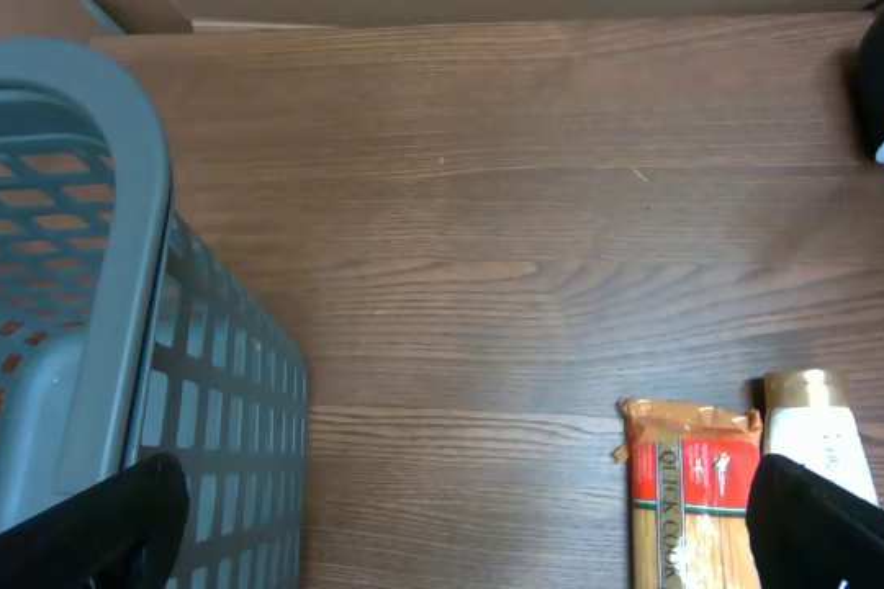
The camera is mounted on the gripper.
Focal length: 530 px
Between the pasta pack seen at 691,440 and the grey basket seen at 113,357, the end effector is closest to the grey basket.
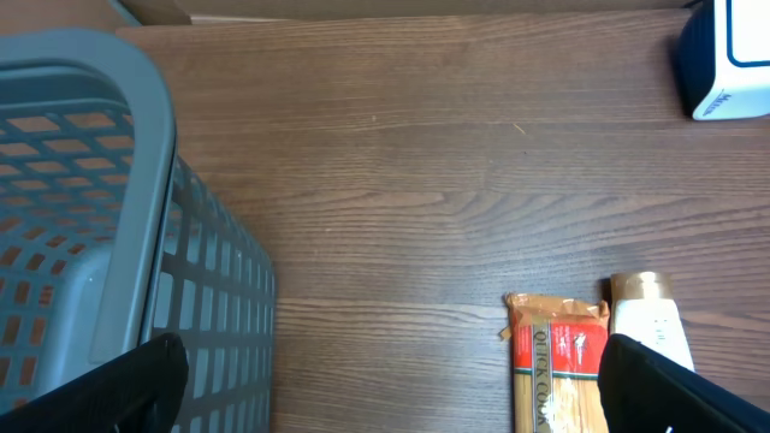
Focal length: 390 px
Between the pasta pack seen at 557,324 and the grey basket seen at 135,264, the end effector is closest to the grey basket.
